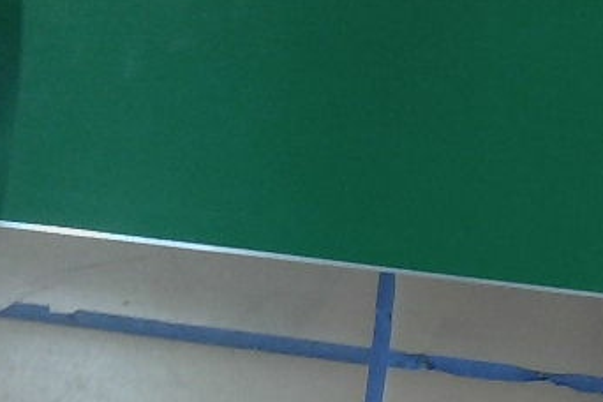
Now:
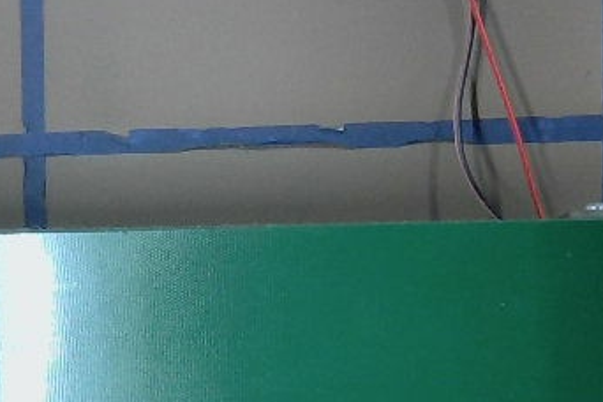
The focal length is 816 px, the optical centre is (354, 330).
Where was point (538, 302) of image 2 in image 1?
out of view
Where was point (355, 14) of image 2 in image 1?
out of view
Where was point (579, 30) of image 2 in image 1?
out of view
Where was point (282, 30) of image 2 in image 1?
out of view
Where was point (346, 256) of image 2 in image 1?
out of view
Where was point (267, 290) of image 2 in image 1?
out of view
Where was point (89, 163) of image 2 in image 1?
out of view
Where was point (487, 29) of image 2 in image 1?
out of view
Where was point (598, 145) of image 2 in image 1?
out of view
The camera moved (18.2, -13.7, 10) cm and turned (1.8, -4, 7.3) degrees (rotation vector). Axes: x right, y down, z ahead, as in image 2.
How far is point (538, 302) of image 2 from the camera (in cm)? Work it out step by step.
In image 1: out of view, so can't triangulate
Depth by eye ~ 25.3 cm
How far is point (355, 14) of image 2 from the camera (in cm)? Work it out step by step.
In image 1: out of view, so can't triangulate
Depth by eye ~ 32.4 cm
